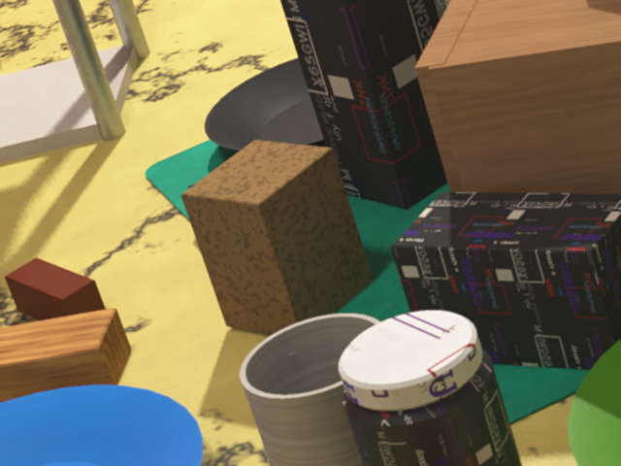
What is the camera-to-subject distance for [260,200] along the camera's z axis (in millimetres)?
1359

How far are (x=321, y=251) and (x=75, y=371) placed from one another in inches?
6.53

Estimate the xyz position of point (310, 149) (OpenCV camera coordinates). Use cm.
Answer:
(0.0, -5.0, 140.2)

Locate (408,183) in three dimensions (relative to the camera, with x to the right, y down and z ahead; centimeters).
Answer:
(6.3, -3.2, 150.8)

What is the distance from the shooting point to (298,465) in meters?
1.176

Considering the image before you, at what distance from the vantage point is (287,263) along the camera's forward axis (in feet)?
4.522

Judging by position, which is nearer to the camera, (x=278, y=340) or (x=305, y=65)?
(x=278, y=340)

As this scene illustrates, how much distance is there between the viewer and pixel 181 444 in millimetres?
1292

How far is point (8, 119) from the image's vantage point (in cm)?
183.4

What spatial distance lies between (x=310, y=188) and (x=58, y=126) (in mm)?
452

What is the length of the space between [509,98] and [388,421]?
0.936 ft

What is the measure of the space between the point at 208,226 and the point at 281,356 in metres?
0.196

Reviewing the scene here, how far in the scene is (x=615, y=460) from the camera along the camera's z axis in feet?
3.810

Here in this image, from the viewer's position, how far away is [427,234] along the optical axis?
1.300 metres

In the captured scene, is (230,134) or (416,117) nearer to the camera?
(416,117)

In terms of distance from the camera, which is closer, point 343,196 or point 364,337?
point 364,337

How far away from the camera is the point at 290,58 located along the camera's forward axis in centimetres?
181.2
